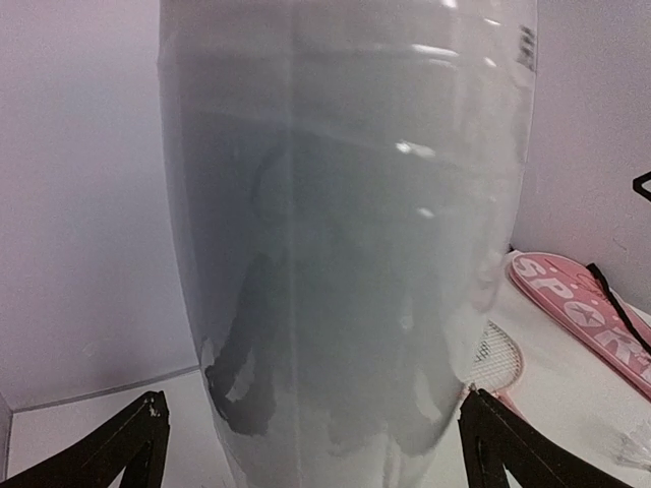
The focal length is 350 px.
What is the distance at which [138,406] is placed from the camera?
0.080 m

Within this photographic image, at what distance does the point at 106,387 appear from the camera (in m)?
0.392

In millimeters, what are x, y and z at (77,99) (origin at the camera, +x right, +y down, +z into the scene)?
(-245, -143, 279)

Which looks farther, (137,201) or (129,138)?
(137,201)

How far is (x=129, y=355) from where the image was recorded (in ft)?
1.320

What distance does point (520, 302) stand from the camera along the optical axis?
1.949ft

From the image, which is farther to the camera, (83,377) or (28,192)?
(83,377)

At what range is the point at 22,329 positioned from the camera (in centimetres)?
31.0

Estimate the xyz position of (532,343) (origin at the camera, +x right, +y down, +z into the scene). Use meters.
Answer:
(0.361, 0.175, 0.481)

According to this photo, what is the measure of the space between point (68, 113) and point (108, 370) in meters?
0.328

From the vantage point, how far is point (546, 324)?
52.2 cm

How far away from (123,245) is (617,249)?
0.971 metres

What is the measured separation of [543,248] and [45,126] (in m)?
1.046

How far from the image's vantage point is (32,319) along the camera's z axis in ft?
1.032

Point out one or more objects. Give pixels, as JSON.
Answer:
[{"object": "white tube", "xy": [346, 202]}]

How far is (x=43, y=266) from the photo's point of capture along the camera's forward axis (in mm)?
309

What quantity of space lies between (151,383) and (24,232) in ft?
0.836

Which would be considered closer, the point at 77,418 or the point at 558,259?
the point at 77,418
